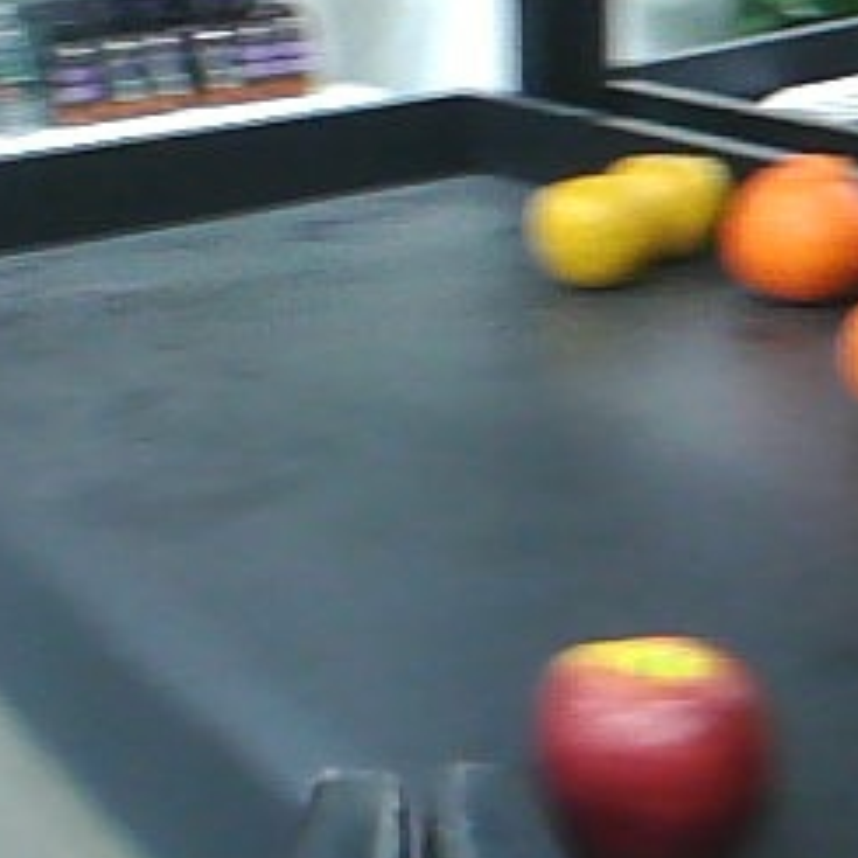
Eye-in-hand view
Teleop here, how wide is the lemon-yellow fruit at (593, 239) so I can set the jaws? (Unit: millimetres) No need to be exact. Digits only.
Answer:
86
